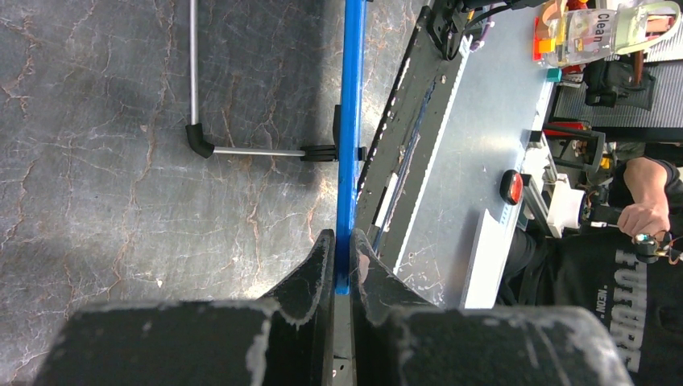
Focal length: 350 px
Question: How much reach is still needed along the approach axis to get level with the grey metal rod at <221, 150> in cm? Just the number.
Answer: 10.9

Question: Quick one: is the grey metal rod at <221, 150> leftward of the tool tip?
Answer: yes

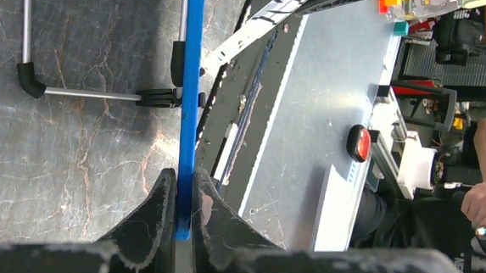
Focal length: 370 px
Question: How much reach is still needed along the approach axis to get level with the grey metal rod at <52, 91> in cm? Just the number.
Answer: 10.8

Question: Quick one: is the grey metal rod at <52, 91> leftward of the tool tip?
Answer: yes

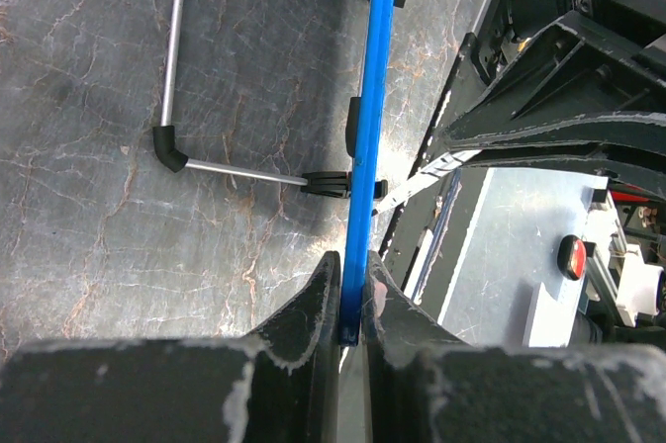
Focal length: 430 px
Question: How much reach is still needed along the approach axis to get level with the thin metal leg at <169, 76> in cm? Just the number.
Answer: 11.8

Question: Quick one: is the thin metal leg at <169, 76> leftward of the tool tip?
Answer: yes

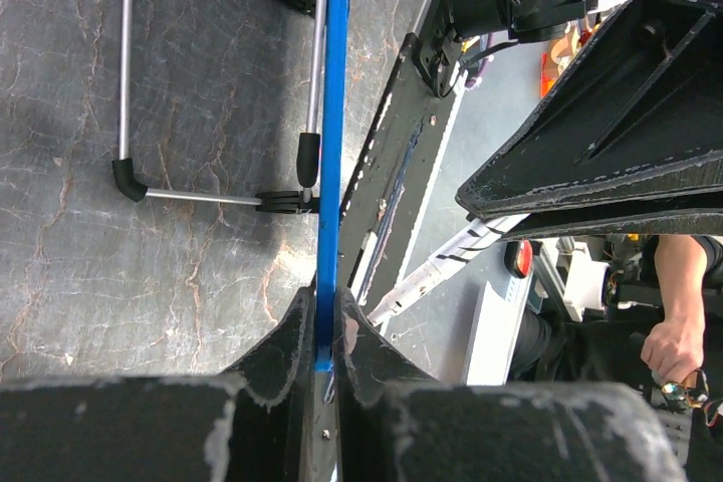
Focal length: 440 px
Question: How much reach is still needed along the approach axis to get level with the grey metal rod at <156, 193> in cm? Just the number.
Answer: 10.6

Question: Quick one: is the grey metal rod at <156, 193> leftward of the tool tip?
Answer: yes

